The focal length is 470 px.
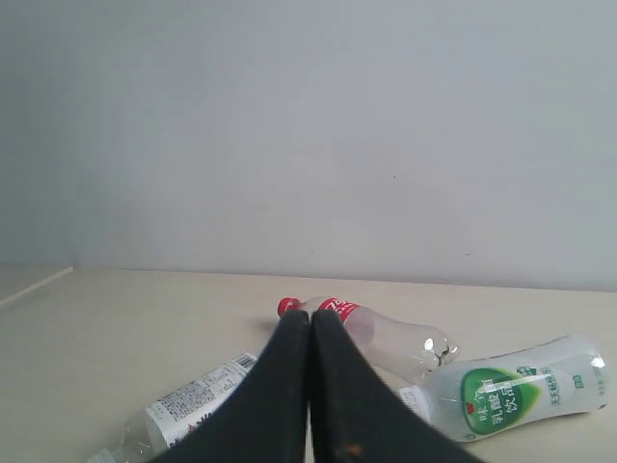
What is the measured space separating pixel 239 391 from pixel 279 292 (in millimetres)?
700

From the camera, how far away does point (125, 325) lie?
0.74m

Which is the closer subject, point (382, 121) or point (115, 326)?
point (382, 121)

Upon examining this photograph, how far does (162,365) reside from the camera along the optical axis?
616 millimetres

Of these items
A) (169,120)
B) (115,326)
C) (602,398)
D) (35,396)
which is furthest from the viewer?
(169,120)

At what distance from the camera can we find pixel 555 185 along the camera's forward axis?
0.61m

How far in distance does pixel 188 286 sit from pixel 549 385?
0.62 metres

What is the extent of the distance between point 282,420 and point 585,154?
2.070 ft

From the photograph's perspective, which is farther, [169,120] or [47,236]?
[47,236]

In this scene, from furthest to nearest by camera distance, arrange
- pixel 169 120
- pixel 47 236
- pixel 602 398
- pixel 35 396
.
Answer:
1. pixel 47 236
2. pixel 169 120
3. pixel 35 396
4. pixel 602 398

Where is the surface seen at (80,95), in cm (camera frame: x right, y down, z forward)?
(-41.8, -21.7, 88.5)

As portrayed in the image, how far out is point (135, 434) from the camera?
0.49 metres

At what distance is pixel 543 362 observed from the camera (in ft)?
1.35

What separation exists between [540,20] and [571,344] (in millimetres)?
367

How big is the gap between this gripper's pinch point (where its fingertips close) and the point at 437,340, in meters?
0.39

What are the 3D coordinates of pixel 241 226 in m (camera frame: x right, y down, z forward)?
(-0.116, 0.024, 0.846)

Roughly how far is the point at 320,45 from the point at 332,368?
64.0 cm

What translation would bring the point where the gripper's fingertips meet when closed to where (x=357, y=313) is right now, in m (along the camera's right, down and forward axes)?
(0.057, 0.082, 0.429)

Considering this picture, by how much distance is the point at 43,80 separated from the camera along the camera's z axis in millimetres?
909

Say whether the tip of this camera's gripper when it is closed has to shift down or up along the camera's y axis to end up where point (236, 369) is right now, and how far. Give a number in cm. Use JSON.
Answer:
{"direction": "down", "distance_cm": 12.0}

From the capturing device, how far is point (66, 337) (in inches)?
29.02

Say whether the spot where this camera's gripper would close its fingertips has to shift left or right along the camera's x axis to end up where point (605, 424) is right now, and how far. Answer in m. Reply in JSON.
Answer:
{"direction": "right", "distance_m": 0.256}

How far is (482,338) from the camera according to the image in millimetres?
563

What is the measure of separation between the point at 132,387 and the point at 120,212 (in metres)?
0.46

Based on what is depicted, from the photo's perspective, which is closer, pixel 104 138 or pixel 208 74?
pixel 208 74

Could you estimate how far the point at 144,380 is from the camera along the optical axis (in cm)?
58.8

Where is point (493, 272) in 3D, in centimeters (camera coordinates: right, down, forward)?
(26.9, 8.7, 69.0)
